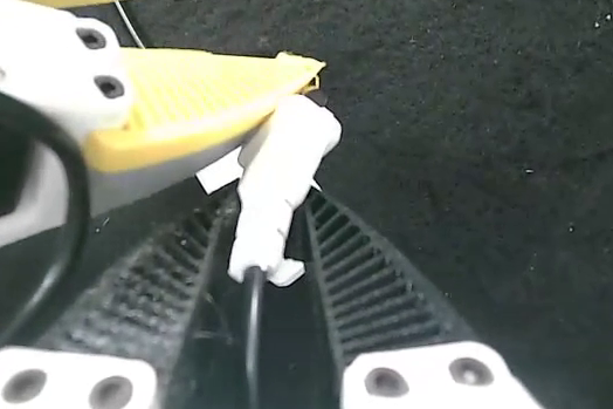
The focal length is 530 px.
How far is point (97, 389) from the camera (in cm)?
7.2
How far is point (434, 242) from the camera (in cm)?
17.8
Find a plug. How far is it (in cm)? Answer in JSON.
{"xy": [283, 159], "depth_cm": 11.5}
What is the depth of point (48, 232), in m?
0.189
